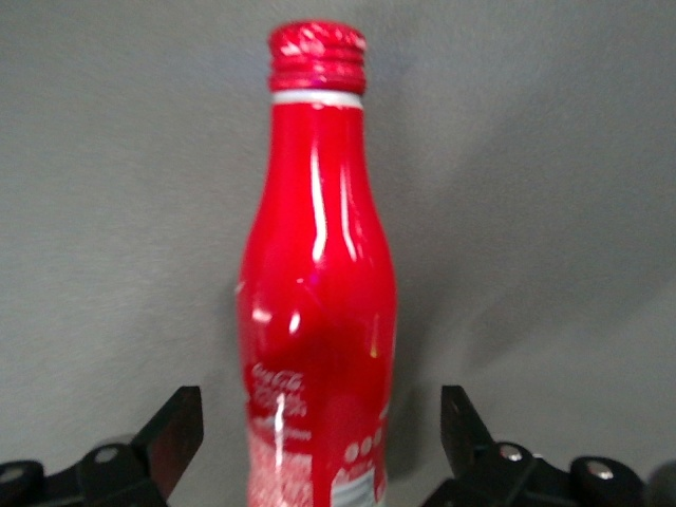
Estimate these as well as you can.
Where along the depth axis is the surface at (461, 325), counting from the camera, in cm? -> The depth is 16.7 cm.
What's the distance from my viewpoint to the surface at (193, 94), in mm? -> Roughly 145 mm from the viewpoint.
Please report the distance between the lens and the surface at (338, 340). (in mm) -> Roughly 109 mm.
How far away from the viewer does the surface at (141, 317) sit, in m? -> Close to 0.162 m.
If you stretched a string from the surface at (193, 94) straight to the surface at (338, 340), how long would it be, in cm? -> I'd say 10.3 cm.
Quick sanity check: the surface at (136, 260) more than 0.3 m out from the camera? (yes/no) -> No
